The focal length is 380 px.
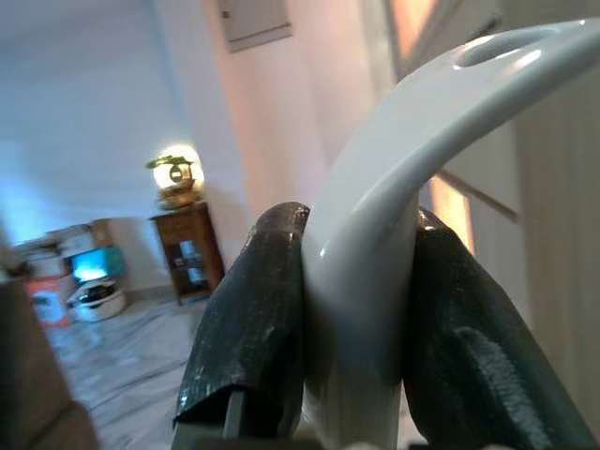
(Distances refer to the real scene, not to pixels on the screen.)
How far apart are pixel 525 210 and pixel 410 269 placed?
640 mm

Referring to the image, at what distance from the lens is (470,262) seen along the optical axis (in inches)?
2.70

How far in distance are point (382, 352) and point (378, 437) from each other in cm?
2.5

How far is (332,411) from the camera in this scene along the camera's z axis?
7.2 cm

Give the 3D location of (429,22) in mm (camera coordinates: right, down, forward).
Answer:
(335, -514, 984)

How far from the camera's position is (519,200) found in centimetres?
60.1

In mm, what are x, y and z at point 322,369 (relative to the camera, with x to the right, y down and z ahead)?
(4, 27, 67)

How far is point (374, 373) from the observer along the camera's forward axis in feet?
0.228

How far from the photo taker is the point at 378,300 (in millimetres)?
61

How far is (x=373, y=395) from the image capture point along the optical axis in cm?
7.2

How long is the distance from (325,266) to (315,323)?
11mm

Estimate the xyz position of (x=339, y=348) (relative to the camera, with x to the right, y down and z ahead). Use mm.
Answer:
(7, 22, 65)

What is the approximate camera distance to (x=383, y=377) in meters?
0.071

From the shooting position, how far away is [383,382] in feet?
0.235

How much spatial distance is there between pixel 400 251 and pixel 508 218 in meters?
0.692

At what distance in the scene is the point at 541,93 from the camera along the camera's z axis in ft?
0.248
